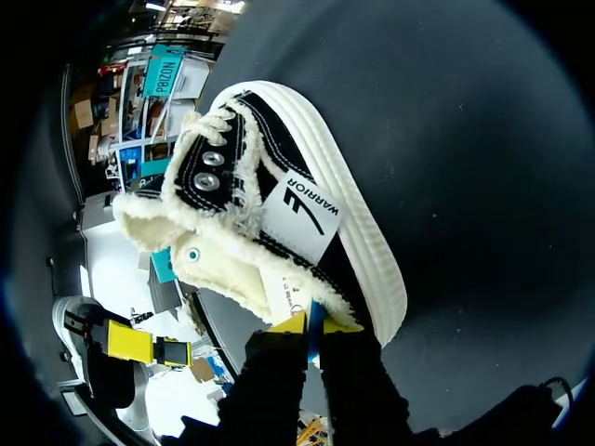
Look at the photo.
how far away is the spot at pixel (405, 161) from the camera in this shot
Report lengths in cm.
Roughly 9.4cm.

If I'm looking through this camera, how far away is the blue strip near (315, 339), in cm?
Roughly 8.7cm.

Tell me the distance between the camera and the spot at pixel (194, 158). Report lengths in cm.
Roughly 7.5cm.

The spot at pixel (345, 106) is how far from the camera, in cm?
Roughly 11.1cm.

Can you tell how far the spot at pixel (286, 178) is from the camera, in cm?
Roughly 9.6cm.

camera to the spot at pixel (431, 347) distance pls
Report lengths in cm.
Roughly 9.8cm.

